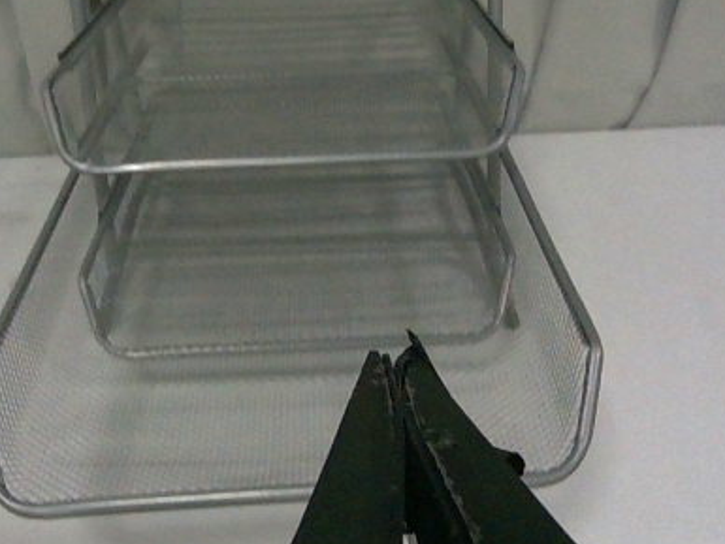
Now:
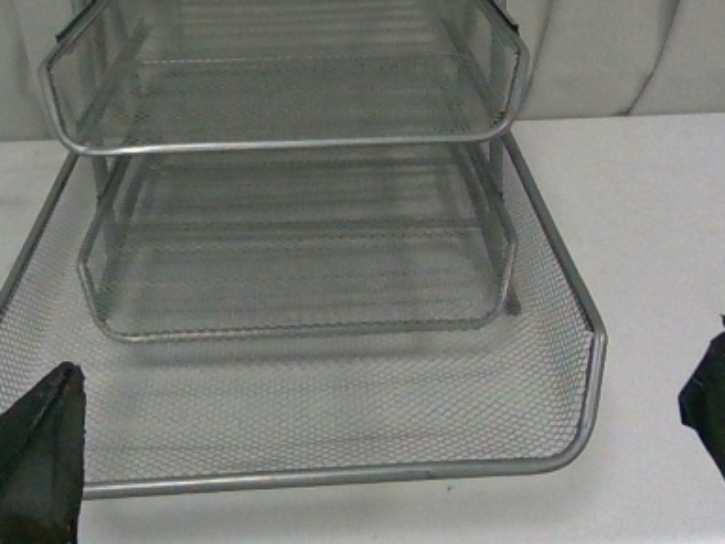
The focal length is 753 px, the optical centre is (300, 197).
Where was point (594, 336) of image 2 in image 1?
[590, 350]
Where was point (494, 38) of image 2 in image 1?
[490, 55]
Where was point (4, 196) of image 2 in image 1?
[6, 212]
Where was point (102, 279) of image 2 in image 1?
[103, 295]
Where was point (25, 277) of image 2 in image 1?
[27, 294]
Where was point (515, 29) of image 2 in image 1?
[511, 46]
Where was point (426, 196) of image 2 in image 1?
[425, 211]
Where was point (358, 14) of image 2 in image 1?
[357, 30]
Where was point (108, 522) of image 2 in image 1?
[112, 538]
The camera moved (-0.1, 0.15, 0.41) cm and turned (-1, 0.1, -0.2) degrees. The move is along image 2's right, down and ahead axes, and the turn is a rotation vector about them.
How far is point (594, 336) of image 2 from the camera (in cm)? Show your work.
Same point in image 1: (590, 350)
Lens distortion: small
Corrected for the turn = (590, 350) rotated by (1, -0.1, 0.2) degrees = (587, 337)
Parallax in x = 587 - 594 = -7 px, too small to triangulate
Depth ≈ 30.8 cm
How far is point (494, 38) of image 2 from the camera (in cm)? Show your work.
Same point in image 1: (490, 55)
Lens distortion: small
Corrected for the turn = (490, 55) rotated by (1, -0.1, 0.2) degrees = (490, 42)
Parallax in x = 490 - 494 = -4 px, too small to triangulate
Depth ≈ 47.5 cm
